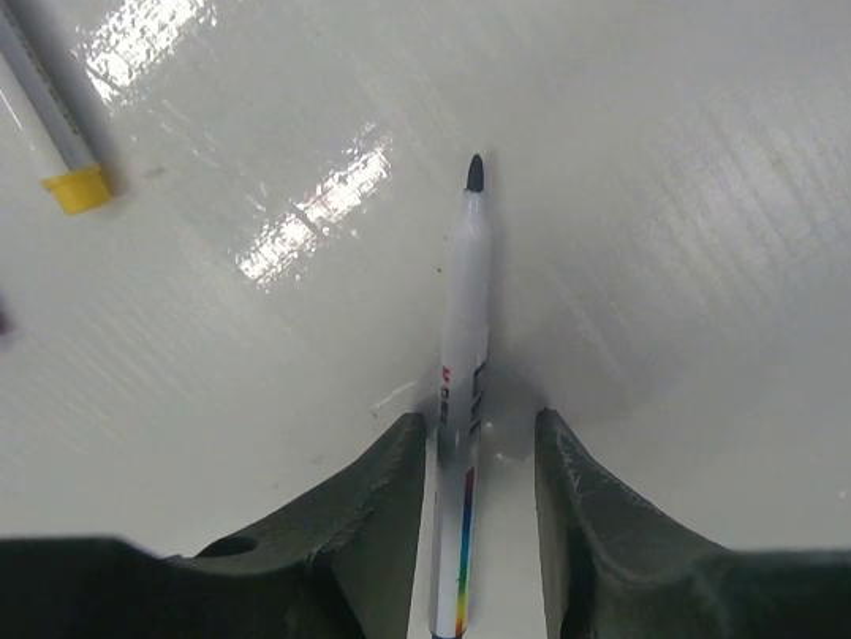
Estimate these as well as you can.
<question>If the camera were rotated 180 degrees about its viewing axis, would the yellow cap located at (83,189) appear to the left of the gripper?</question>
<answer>no</answer>
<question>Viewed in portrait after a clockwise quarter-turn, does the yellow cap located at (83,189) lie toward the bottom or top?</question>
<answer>top</answer>
